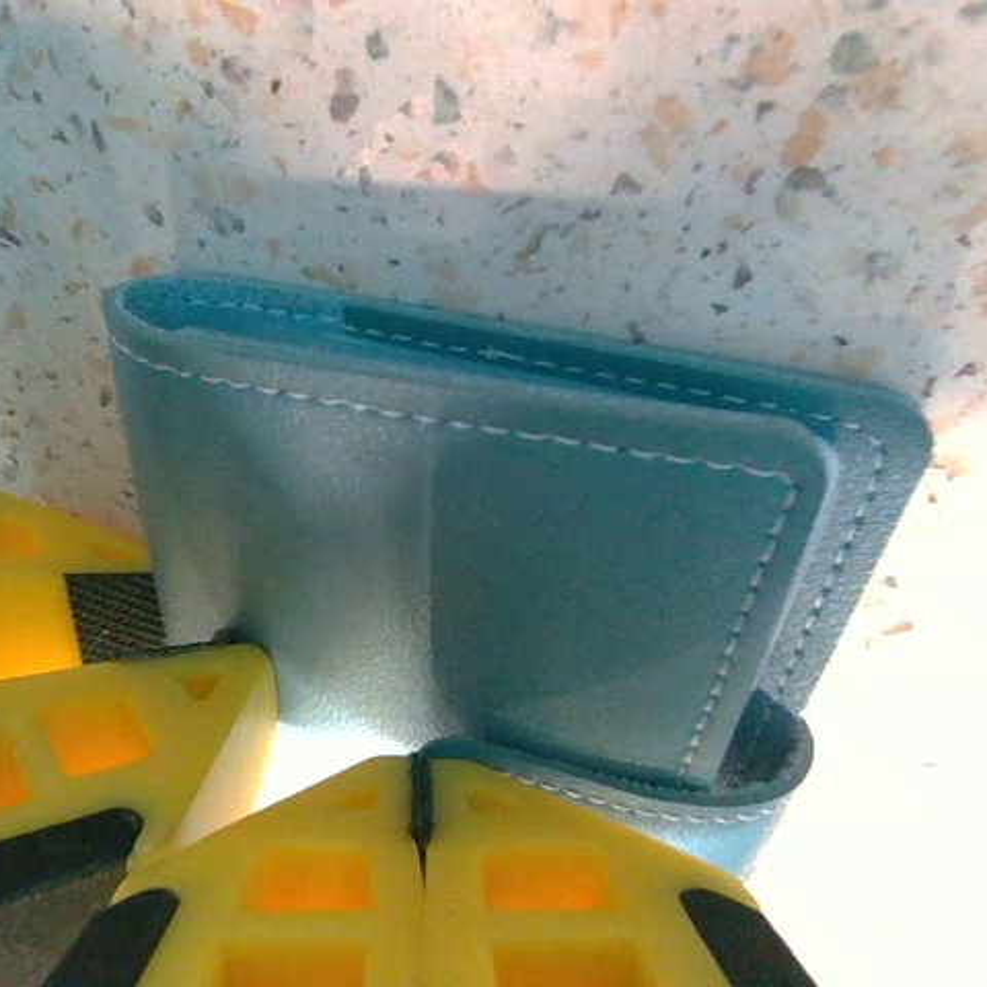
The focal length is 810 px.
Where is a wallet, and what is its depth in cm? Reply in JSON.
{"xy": [564, 560], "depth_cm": 7.7}
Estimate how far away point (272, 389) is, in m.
0.08
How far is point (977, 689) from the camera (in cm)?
9.2
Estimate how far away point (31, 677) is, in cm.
8.2
